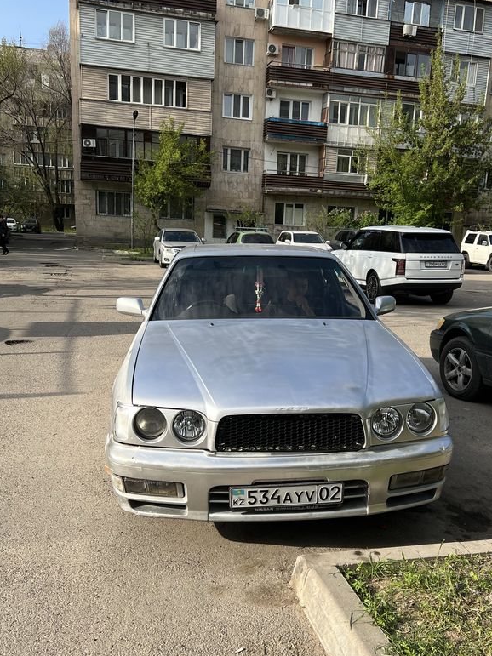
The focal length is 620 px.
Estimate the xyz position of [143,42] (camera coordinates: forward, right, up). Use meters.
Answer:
(37.97, -5.97, 16.72)

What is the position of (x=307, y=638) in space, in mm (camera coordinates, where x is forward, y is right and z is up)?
(2739, 279, -1407)

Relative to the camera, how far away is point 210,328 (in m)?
4.40

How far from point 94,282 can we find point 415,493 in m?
17.1

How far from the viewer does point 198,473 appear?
316 centimetres

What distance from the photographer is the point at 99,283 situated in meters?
19.0

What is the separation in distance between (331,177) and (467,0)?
15087 mm

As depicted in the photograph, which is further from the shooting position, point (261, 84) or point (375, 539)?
point (261, 84)

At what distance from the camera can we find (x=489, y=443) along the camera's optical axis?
5.49 metres

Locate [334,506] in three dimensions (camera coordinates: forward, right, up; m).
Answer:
(3.26, 0.47, -0.95)

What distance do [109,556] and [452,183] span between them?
117ft

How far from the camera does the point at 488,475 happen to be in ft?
15.6

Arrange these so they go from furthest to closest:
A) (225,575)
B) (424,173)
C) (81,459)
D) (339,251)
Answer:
(424,173) > (339,251) > (81,459) > (225,575)

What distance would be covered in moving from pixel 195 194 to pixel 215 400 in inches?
1427

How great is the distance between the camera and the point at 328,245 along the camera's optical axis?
22.8 meters

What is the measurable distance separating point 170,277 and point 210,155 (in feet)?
117

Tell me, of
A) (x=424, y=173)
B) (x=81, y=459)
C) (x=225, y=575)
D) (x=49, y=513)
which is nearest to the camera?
(x=225, y=575)

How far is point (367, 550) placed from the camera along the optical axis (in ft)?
10.6

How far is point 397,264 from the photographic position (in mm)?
14821

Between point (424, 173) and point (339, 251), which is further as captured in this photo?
point (424, 173)

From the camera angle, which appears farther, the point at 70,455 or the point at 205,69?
the point at 205,69

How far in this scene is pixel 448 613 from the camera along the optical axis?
2612 millimetres

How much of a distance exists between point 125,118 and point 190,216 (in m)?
6.91
